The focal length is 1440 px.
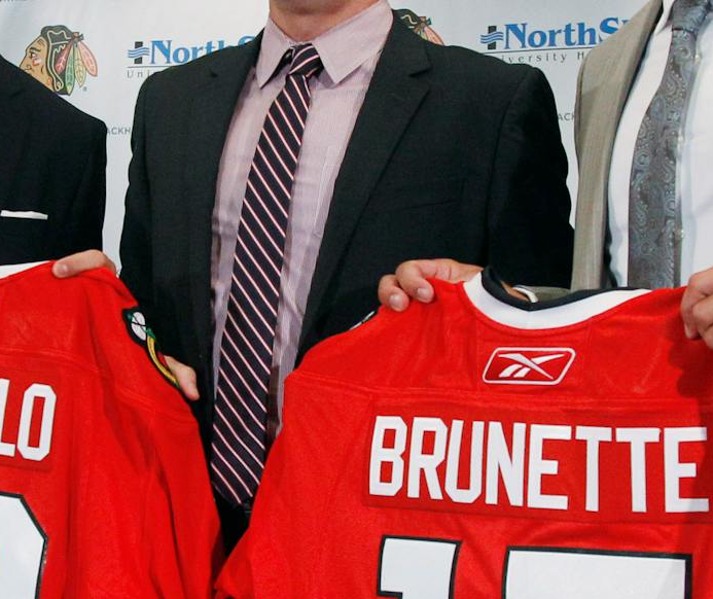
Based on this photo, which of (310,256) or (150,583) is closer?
(150,583)

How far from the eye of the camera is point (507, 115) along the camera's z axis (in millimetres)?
2154

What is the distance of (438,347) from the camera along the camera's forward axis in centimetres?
183

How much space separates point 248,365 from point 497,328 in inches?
17.3

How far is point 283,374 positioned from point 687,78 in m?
0.70

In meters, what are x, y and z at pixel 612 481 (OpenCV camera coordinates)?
(0.30, 0.21, 1.70)

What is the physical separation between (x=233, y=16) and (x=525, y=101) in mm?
2598

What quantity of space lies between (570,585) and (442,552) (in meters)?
0.16

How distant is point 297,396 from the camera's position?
5.99 feet

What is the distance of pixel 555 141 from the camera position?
2.23 meters

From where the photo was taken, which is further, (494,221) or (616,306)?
(494,221)

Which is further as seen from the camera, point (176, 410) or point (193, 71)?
point (193, 71)

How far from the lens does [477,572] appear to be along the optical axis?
5.65ft

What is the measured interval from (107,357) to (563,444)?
1.96 ft

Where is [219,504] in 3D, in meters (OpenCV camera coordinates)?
(-0.20, 0.30, 2.08)

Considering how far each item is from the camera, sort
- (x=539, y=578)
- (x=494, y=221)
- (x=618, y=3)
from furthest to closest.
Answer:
1. (x=618, y=3)
2. (x=494, y=221)
3. (x=539, y=578)

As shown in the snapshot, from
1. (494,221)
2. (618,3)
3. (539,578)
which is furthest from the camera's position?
(618,3)

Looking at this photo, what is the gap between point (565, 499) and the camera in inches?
67.5

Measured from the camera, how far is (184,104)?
2.32m

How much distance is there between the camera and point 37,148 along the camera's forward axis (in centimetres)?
227

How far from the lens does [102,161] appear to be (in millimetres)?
2423

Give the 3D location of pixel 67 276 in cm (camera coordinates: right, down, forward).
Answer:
(-38, -3, 189)

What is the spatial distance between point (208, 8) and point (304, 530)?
122 inches
